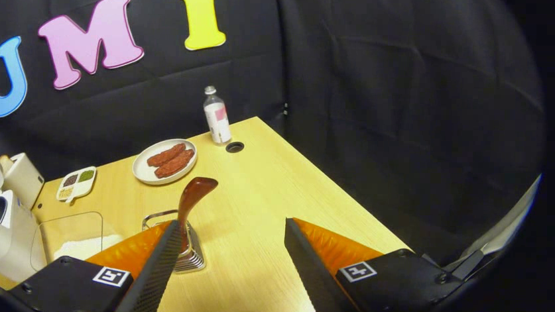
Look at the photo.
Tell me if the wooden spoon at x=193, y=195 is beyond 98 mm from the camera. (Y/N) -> Y.
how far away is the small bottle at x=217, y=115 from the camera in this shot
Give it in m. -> Looks like 0.580 m.
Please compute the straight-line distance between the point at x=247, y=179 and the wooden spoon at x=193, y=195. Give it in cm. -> roughly 27.0 cm
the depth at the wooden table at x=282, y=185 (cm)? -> 48.5 cm from the camera.
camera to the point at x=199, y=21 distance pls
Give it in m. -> The camera is 0.608 m from the point at x=199, y=21.
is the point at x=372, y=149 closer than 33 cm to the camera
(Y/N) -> N.
